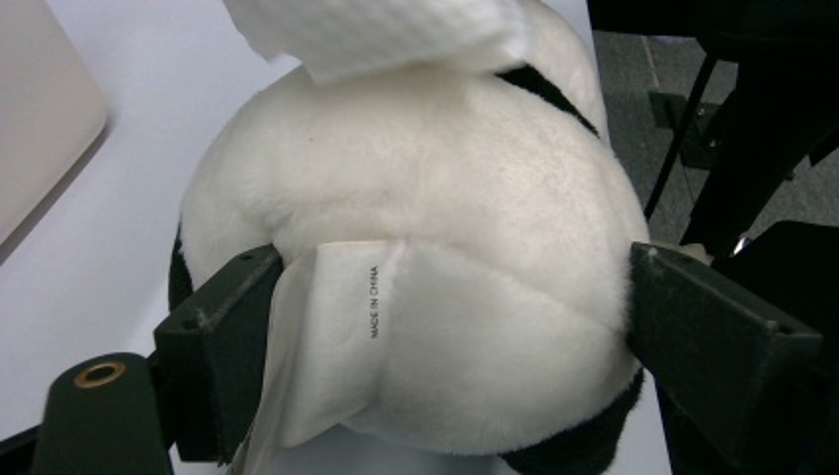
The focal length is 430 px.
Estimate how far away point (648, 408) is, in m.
0.18
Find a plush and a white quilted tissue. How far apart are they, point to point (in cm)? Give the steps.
Plush: at (438, 167), depth ≈ 8.5 cm
White quilted tissue: at (351, 38), depth ≈ 9.0 cm
Gap in the image plane ≈ 3.3 cm
Depth gap = 9.0 − 8.5 = 0.5 cm
Total distance = √(gap in the image plane² + depth gap²) = √(3.3² + 0.5²) = 3.3 cm
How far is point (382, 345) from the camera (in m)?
0.09
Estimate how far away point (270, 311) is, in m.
0.08
